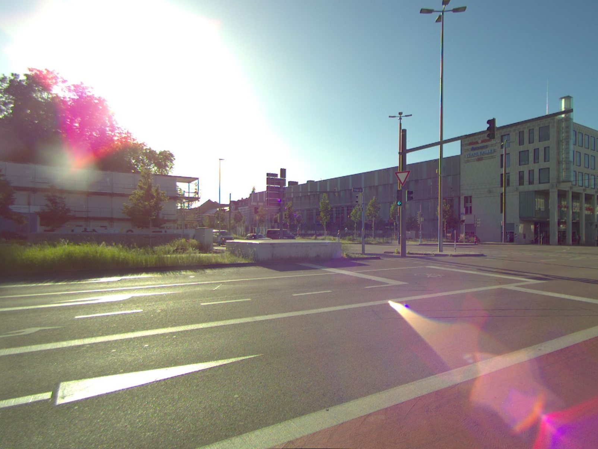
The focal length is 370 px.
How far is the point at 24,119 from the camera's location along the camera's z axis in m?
47.9

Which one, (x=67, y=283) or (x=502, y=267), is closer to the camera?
(x=67, y=283)

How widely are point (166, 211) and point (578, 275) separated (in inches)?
1744

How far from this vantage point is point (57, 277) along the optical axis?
9225mm

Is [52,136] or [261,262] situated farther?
[52,136]

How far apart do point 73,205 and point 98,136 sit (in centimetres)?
1177

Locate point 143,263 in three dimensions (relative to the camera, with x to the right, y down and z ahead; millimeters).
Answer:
(-4872, 1188, 11720)

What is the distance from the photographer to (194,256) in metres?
12.9

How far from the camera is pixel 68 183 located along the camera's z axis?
141 ft

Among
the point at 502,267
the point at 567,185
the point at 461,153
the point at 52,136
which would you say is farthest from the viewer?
the point at 461,153

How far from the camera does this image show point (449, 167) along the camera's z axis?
77527 mm

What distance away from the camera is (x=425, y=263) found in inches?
534

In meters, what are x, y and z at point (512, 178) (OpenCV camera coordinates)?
(39.40, -8.16, 66.43)

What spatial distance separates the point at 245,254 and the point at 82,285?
6738 mm

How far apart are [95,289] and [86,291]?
10.5 inches

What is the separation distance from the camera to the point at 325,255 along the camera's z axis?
49.9 ft

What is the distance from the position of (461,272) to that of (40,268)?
12.2 m

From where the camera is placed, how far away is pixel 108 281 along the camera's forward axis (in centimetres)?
889

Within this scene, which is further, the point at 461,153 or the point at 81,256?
the point at 461,153

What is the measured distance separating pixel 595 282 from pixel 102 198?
47.1 metres

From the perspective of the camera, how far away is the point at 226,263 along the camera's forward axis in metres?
12.7

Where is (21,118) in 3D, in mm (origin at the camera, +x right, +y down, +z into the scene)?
(-35383, -12903, 48433)

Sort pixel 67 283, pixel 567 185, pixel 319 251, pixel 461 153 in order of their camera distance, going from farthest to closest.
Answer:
pixel 461 153 → pixel 567 185 → pixel 319 251 → pixel 67 283
